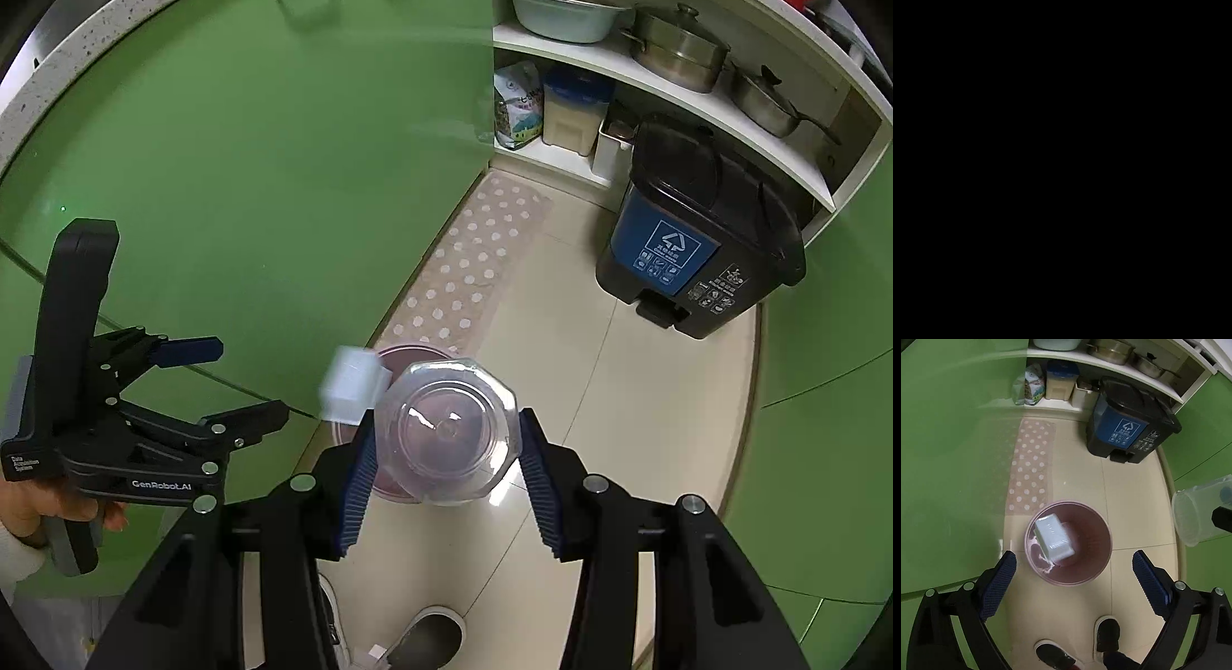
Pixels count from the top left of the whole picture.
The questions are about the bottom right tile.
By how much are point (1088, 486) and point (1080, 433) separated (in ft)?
1.158

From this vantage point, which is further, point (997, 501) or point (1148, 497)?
point (1148, 497)

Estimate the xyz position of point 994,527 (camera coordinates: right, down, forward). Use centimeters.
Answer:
(-22.6, 6.9, 45.5)

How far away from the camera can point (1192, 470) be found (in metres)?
0.646

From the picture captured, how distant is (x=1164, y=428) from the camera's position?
543 mm

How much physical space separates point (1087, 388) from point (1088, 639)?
1.264 m

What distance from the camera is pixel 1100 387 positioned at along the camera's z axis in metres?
0.556

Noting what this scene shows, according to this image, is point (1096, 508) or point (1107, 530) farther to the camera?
point (1096, 508)

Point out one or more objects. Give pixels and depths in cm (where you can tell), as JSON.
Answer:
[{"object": "round pink waste bin", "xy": [1099, 568], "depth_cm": 35.3}, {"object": "green cabinets", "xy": [932, 453]}, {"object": "white ribbed plastic box", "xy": [1054, 540]}, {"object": "dotted mat", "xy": [1030, 466], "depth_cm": 73.1}]

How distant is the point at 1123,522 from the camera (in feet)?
2.379

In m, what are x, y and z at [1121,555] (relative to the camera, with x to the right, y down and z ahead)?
(0.256, 0.233, 0.669)

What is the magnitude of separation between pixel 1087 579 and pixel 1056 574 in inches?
4.27

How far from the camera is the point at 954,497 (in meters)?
0.195

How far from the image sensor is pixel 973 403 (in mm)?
196

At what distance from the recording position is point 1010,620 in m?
0.487

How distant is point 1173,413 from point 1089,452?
527mm

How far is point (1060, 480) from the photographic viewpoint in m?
0.736

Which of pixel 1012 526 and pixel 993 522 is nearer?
pixel 993 522
